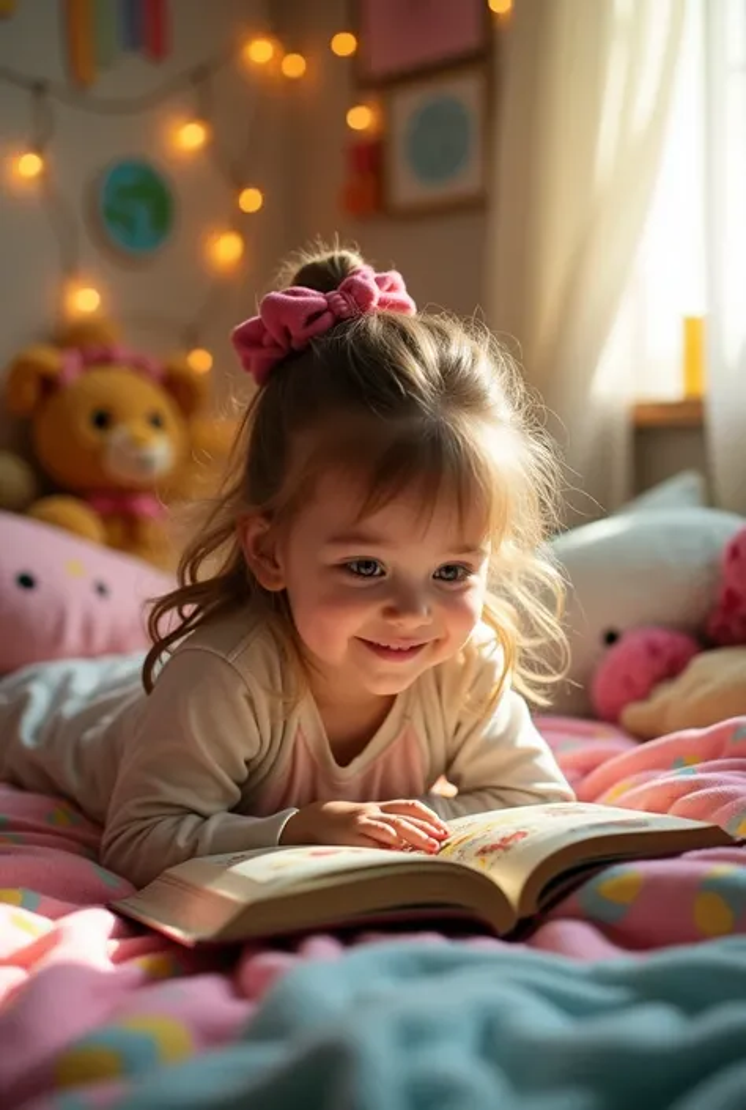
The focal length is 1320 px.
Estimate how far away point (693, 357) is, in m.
2.256
